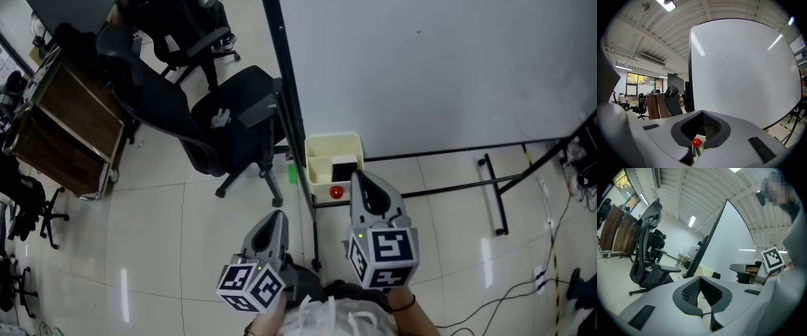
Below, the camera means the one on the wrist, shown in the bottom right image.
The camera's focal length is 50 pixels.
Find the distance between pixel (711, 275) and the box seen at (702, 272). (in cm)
9.3 cm.
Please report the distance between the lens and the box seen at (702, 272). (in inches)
11.2 in.
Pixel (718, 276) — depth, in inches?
13.6 in.
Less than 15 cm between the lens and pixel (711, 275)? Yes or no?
No.
